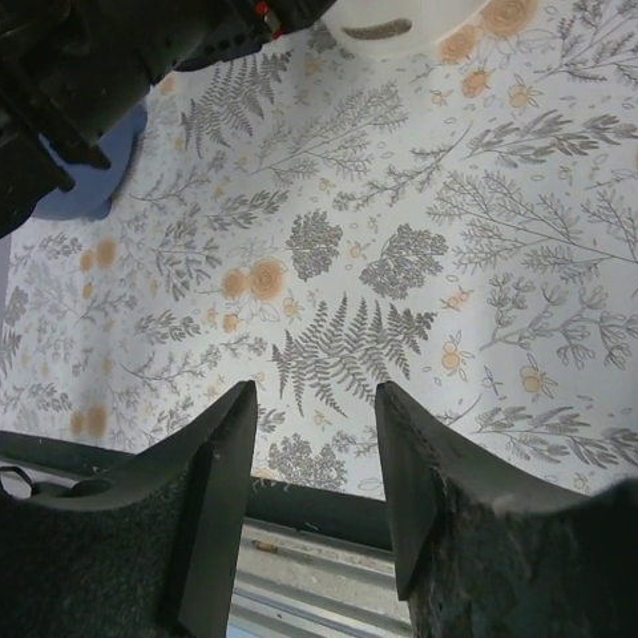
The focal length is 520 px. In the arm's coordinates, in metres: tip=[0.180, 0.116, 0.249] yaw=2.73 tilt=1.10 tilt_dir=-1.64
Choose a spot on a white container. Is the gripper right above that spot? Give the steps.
White container: at (380, 29)
Where the gripper would land: (522, 389)
Offset right in the image ~ -0.082 m
Offset up in the image ~ 0.278 m
Image right, in the arm's axes = (cos(yaw), sin(yaw)) = (cos(2.73), sin(2.73)) = (-0.916, 0.400)
Image up, in the arm's axes = (-sin(yaw), cos(yaw)) = (-0.400, -0.916)
Move = offset right * image right + offset up * image up = -0.082 * (-0.916, 0.400) + 0.278 * (-0.400, -0.916) = (-0.036, -0.287) m
Goal = tip + move = (0.180, 0.116) + (-0.036, -0.287) = (0.144, -0.171) m
Length of the move = sqrt((-0.036)**2 + (-0.287)**2) = 0.289 m
Lined up (within 0.02 m)? 0.289 >= 0.02, so no
